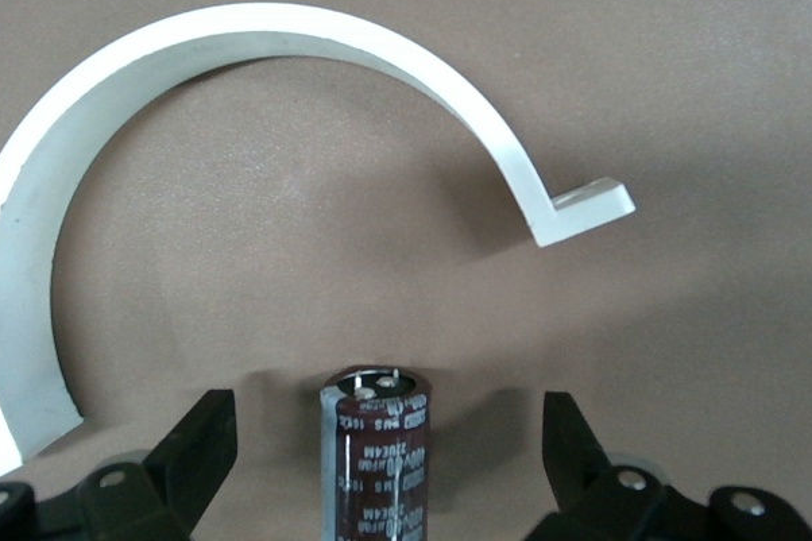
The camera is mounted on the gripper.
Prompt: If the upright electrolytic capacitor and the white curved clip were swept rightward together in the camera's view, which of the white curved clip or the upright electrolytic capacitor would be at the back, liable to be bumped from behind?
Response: The white curved clip.

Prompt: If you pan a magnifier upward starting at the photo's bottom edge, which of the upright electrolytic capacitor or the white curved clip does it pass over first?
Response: The upright electrolytic capacitor.

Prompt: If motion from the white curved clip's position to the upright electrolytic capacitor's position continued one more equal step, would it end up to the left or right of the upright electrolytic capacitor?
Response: Right.

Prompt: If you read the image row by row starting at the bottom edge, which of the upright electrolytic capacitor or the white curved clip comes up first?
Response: The upright electrolytic capacitor.

